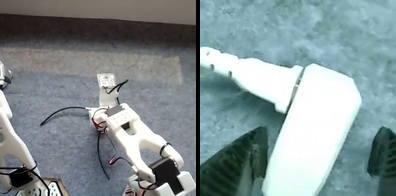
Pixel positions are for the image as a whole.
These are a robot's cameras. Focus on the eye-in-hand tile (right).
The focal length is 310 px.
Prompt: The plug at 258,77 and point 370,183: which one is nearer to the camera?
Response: plug at 258,77

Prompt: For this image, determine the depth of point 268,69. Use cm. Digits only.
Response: 13.2

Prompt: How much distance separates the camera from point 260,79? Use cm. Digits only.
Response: 13.1

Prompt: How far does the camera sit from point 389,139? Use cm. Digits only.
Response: 12.2

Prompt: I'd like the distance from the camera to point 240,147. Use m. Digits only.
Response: 0.114

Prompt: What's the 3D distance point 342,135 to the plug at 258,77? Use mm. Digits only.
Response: 43

